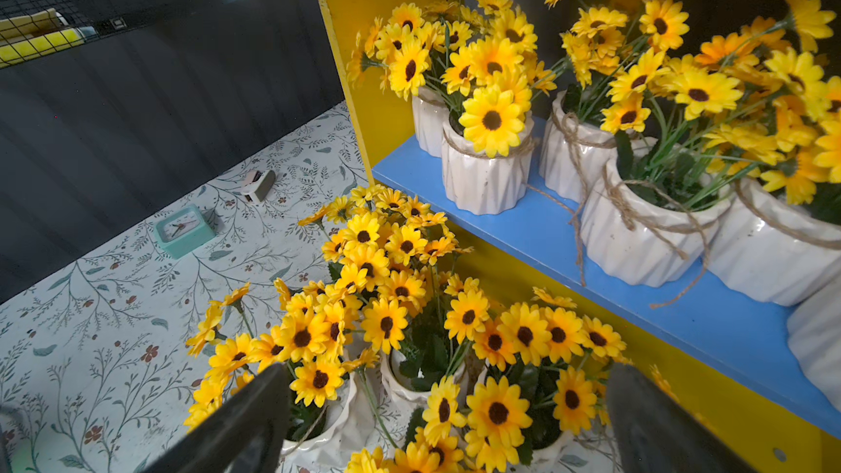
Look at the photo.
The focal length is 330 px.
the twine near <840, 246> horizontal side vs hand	right
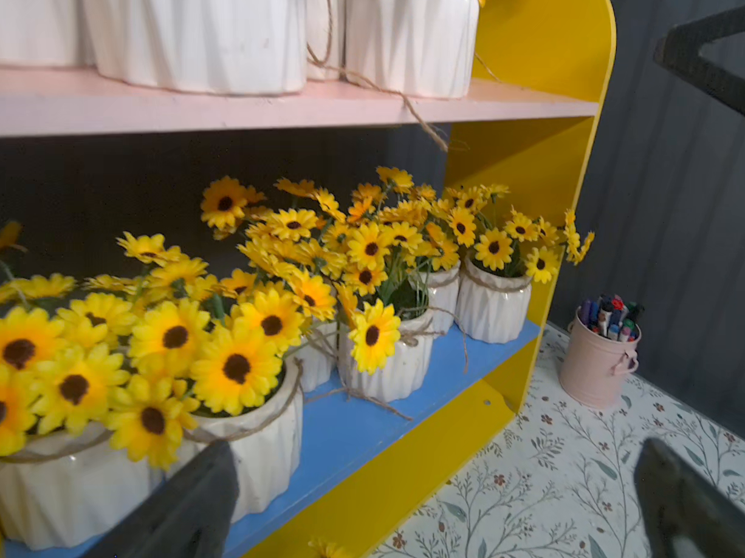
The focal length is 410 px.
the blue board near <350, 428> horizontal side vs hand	left
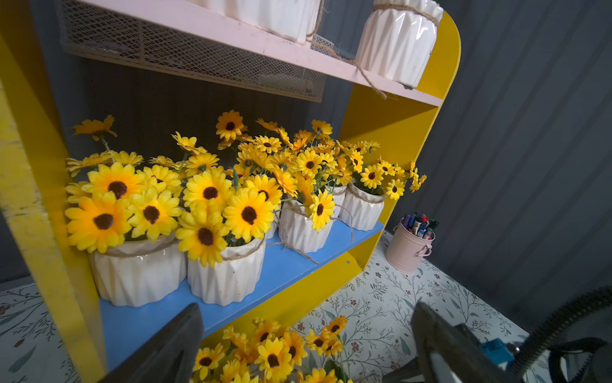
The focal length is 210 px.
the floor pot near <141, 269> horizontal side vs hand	left
